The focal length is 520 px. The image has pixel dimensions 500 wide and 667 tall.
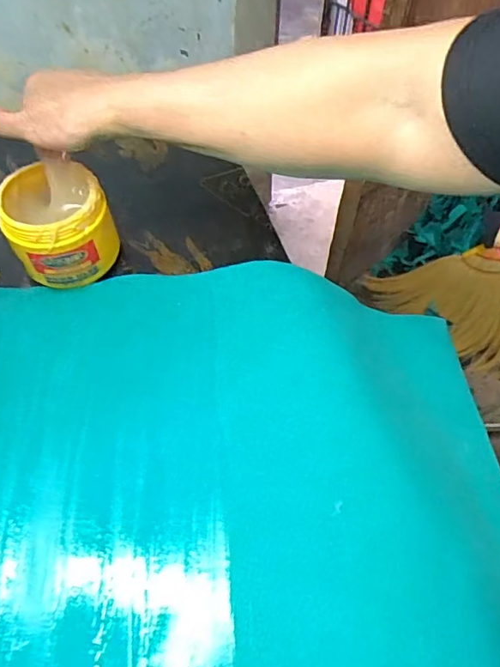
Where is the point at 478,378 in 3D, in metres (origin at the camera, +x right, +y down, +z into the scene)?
(0.576, 0.112, 1.289)

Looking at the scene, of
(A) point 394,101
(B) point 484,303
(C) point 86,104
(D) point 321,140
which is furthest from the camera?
(B) point 484,303

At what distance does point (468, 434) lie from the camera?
542mm

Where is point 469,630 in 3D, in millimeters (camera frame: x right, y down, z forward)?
(166, 224, 389)

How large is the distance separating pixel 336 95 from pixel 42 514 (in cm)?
35.1

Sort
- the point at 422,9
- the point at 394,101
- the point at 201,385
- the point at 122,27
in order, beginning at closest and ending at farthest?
the point at 394,101
the point at 201,385
the point at 422,9
the point at 122,27

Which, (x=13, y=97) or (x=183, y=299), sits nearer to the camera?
(x=183, y=299)

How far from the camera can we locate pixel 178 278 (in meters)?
0.52

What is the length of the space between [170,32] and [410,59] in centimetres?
97.5

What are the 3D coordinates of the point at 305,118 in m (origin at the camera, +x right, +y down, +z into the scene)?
(0.034, -0.131, 0.312)

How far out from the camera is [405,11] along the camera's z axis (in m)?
0.80

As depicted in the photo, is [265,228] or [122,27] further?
[122,27]

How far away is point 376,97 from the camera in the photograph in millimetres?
289

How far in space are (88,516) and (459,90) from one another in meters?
0.37

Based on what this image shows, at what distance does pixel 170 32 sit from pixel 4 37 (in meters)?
0.32

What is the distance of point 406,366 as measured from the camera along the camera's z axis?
1.828 ft

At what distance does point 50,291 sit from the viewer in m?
0.50

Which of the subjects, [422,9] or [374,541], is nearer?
[374,541]

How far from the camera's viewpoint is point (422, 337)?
58.7 cm

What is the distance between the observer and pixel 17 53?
1.01 meters

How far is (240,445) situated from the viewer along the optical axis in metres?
0.45

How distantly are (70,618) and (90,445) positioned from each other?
4.84 inches

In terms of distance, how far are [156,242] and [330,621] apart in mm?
385
